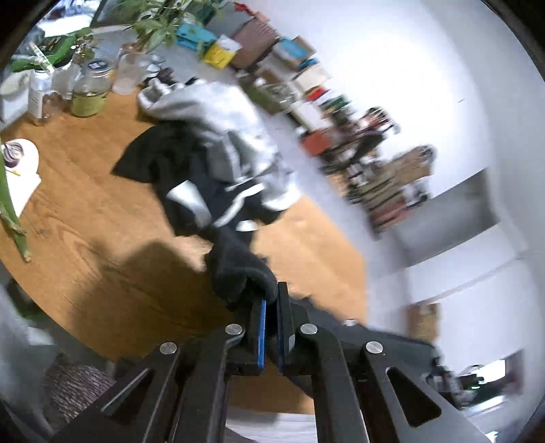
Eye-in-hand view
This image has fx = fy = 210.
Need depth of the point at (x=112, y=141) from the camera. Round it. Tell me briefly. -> The point at (x=112, y=141) appears at a camera distance of 0.33 m.
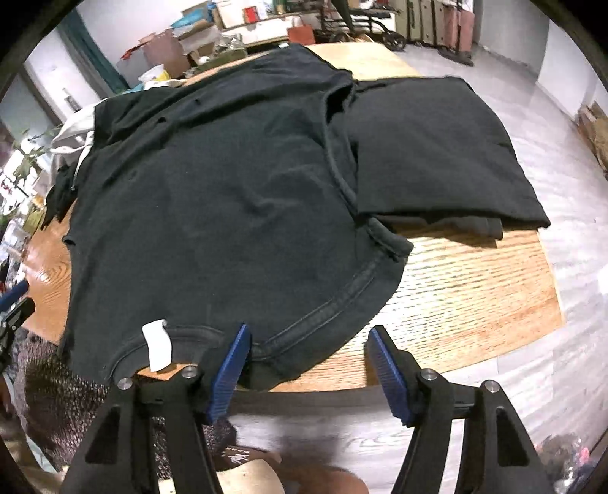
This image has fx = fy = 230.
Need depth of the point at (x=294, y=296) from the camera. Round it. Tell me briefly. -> The point at (x=294, y=296) appears at a camera distance of 0.16 m.
